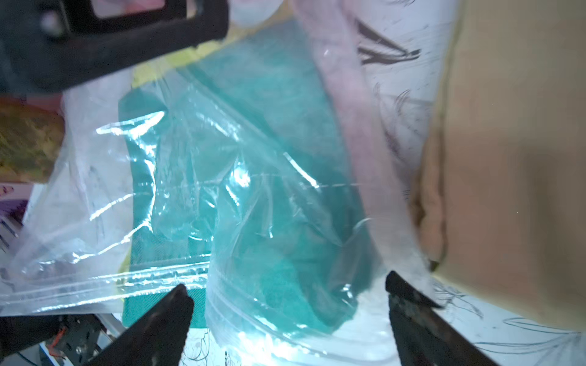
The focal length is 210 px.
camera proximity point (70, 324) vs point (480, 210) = Point (480, 210).
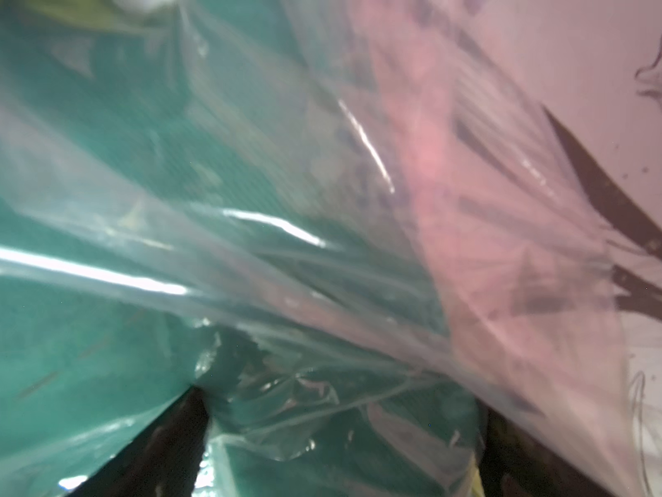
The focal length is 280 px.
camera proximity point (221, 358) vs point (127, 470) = Point (127, 470).
